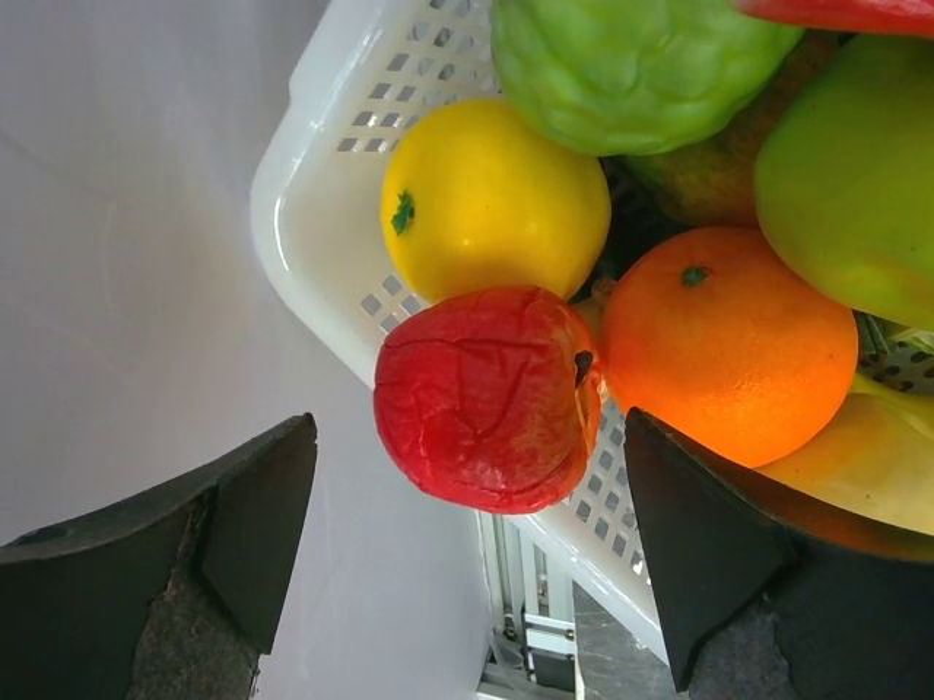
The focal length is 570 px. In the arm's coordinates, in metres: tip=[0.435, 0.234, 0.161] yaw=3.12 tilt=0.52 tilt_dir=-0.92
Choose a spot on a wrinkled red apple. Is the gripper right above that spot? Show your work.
Wrinkled red apple: pixel (491, 397)
Where the gripper would land: (468, 423)
Gap right in the image ≈ 0.007 m
Gap up in the image ≈ 0.010 m
Image right, in the arm's axes = (cos(yaw), sin(yaw)) = (cos(3.12), sin(3.12)) = (-1.000, 0.022)
Image up, in the arm's axes = (-sin(yaw), cos(yaw)) = (-0.022, -1.000)
Move = gap right * image right + gap up * image up = 0.007 * (-1.000, 0.022) + 0.010 * (-0.022, -1.000) = (-0.007, -0.010) m
Target = tip + move = (0.435, 0.234) + (-0.007, -0.010) = (0.428, 0.224) m
Distance to move = sqrt((-0.007)^2 + (-0.010)^2) = 0.012 m
Lined up (within 0.02 m)? 0.012 < 0.02, so yes
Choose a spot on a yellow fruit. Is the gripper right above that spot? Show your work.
Yellow fruit: pixel (491, 197)
Where the gripper would land: (468, 423)
Gap right in the image ≈ -0.010 m, after correcting for the viewing angle (in raw pixels, the point is right of the landing spot)
Gap up in the image ≈ 0.049 m
Image right, in the arm's axes = (cos(yaw), sin(yaw)) = (cos(3.12), sin(3.12)) = (-1.000, 0.022)
Image up, in the arm's axes = (-sin(yaw), cos(yaw)) = (-0.022, -1.000)
Move = gap right * image right + gap up * image up = -0.010 * (-1.000, 0.022) + 0.049 * (-0.022, -1.000) = (0.009, -0.049) m
Target = tip + move = (0.435, 0.234) + (0.009, -0.049) = (0.444, 0.185) m
Distance to move = sqrt(0.009^2 + (-0.049)^2) = 0.050 m
Lined up (within 0.02 m)? 0.050 >= 0.02, so no
